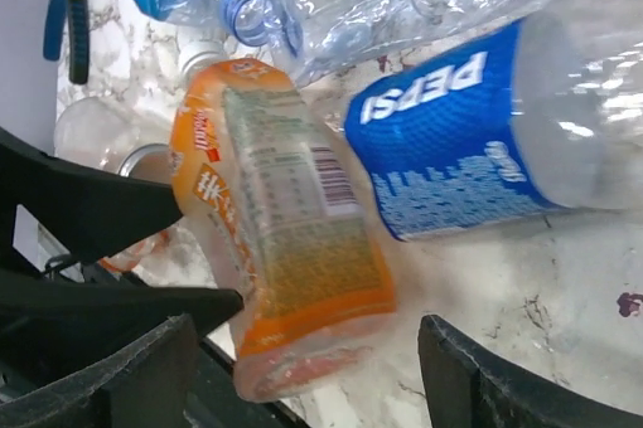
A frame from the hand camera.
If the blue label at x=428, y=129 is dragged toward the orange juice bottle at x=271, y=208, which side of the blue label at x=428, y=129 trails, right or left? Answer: Right
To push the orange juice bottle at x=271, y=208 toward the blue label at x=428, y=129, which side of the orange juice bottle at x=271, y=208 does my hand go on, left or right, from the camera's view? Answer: Left
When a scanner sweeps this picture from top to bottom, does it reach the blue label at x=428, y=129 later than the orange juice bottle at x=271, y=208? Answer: No
